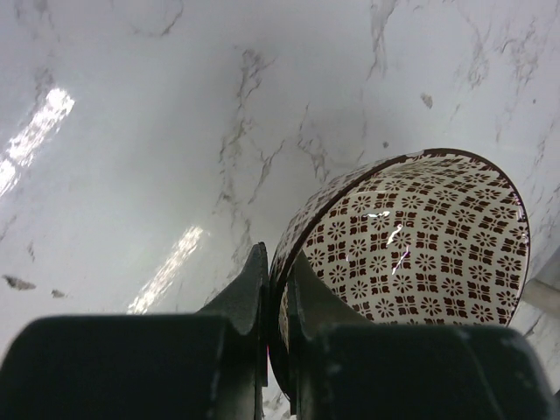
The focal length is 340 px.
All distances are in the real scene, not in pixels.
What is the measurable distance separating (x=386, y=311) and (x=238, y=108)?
121mm

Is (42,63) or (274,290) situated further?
(42,63)

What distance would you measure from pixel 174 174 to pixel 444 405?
0.501 ft

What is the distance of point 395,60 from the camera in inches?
7.50

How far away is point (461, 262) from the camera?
0.525 ft

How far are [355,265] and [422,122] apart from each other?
105 mm

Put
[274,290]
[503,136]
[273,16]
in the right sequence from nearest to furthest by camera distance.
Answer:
[274,290] → [273,16] → [503,136]

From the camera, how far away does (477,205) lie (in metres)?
0.15

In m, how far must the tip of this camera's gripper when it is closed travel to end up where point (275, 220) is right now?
0.04

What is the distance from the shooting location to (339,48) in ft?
0.57

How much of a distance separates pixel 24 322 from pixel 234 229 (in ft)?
0.35

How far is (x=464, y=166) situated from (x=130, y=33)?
0.470 feet

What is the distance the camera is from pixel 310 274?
0.11 metres

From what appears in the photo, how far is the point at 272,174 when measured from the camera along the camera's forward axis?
0.599 ft

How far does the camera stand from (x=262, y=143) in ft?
0.57

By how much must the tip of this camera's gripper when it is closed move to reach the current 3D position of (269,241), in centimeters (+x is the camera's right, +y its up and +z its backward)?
(-0.7, 0.1, -4.5)

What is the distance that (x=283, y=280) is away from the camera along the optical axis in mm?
102

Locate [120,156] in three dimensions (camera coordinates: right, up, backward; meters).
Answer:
(-0.073, 0.024, -0.151)

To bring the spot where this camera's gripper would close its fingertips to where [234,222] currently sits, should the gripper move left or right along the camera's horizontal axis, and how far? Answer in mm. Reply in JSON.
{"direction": "left", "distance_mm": 25}

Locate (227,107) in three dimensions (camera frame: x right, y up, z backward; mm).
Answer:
(-27, 49, -162)

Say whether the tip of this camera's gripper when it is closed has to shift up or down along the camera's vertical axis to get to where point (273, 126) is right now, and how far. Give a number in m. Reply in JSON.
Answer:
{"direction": "up", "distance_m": 0.062}

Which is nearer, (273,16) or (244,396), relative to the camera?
(244,396)

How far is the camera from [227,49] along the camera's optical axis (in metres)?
0.15

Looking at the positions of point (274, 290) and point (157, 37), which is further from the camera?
point (157, 37)

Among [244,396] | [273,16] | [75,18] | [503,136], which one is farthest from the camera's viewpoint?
[503,136]

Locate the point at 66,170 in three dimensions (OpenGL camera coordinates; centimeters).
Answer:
(-9.2, 1.7, -14.4)
